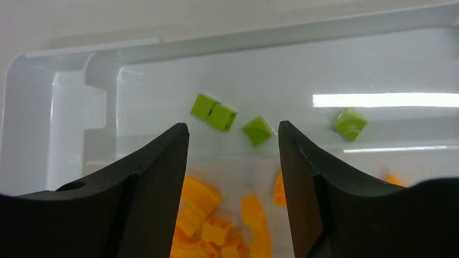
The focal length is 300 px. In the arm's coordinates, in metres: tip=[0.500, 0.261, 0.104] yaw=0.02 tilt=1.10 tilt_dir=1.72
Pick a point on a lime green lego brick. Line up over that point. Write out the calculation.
Lime green lego brick: at (204, 104)
Where the gripper would land: (257, 134)
Offset right in the image ≈ -0.036 m
Offset up in the image ≈ 0.022 m
Image right, in the arm's axes = (cos(yaw), sin(yaw)) = (cos(0.02), sin(0.02)) = (1.000, 0.020)
Image up, in the arm's axes = (-sin(yaw), cos(yaw)) = (-0.020, 1.000)
Move = offset right × image right + offset up × image up = -0.036 × (1.000, 0.020) + 0.022 × (-0.020, 1.000) = (-0.036, 0.021) m
Target = tip + move = (0.500, 0.261) + (-0.036, 0.021) = (0.464, 0.282) m
Distance to move = √((-0.036)² + 0.021²) = 0.042 m
Already lined up (within 0.02 m)? 0.042 ≥ 0.02, so no
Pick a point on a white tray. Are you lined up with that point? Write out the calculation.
White tray: at (83, 107)
Where the gripper would land: (257, 134)
Offset right in the image ≈ -0.152 m
Offset up in the image ≈ 0.029 m
Image right, in the arm's axes = (cos(yaw), sin(yaw)) = (cos(0.02), sin(0.02)) = (1.000, 0.020)
Image up, in the arm's axes = (-sin(yaw), cos(yaw)) = (-0.020, 1.000)
Move = offset right × image right + offset up × image up = -0.152 × (1.000, 0.020) + 0.029 × (-0.020, 1.000) = (-0.153, 0.026) m
Target = tip + move = (0.500, 0.261) + (-0.153, 0.026) = (0.347, 0.287) m
Distance to move = √((-0.153)² + 0.026²) = 0.155 m
Lined up (within 0.02 m)? 0.155 ≥ 0.02, so no
